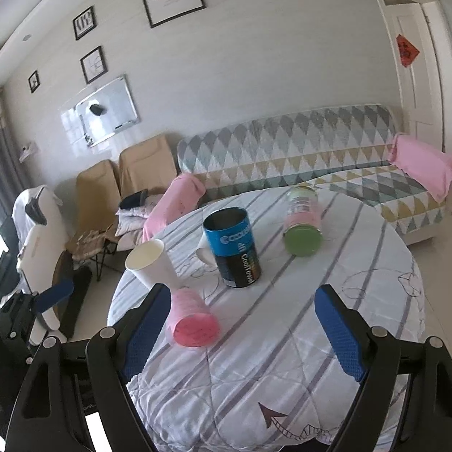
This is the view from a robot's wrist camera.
Prompt: Would the right arm have the shorter reach to the green lid, if arms stood at the photo's left and right edges?
Response: yes

Prompt: If you numbered the green lid and the pink cup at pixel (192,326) from left to right, which would get number 1: the pink cup or the green lid?
Response: the pink cup

Prompt: Scanning the photo from top to bottom, which of the green lid or the pink cup would you reach first?
Response: the green lid

